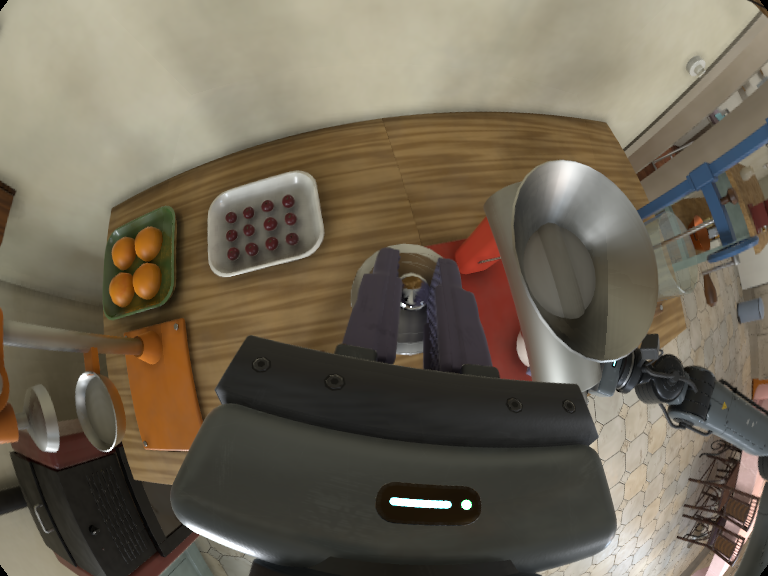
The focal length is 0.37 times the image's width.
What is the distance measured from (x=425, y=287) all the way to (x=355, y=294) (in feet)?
0.141

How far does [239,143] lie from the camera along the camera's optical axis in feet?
1.504

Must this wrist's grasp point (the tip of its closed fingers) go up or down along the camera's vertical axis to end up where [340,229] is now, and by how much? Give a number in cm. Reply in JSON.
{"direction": "up", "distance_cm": 8.7}

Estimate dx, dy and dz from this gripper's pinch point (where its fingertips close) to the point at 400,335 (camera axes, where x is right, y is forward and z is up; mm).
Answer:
(-7, 9, -34)

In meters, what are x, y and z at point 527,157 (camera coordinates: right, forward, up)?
(0.298, 0.498, 0.271)

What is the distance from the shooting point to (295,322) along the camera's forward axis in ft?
1.364

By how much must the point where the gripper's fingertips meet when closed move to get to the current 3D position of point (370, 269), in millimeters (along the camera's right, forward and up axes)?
(-24, 16, 4)

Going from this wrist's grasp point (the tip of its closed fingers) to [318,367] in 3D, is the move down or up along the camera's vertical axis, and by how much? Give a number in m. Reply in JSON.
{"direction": "down", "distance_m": 0.025}

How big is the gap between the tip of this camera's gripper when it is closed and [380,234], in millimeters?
307

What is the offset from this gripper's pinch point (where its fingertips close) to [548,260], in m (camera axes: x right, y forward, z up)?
(0.127, 0.066, 0.017)

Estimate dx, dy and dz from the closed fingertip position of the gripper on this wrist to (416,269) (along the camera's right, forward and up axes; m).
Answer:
(0.003, 0.016, 0.004)

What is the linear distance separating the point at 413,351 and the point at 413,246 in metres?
0.064

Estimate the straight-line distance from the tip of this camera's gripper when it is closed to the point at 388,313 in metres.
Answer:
0.057

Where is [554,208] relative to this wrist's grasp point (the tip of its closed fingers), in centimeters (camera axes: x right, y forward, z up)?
(13.4, 6.1, 6.3)

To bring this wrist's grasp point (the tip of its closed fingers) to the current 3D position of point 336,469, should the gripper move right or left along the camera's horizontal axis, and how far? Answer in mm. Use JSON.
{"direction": "left", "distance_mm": 24}

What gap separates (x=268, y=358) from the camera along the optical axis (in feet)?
0.205

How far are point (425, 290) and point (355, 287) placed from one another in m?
0.044

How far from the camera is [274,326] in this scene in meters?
0.413

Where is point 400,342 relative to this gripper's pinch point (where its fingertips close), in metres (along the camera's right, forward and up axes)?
(-0.007, 0.008, -0.038)

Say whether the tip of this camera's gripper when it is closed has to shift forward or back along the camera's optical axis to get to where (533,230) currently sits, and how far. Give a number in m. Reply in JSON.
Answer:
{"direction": "forward", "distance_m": 0.068}
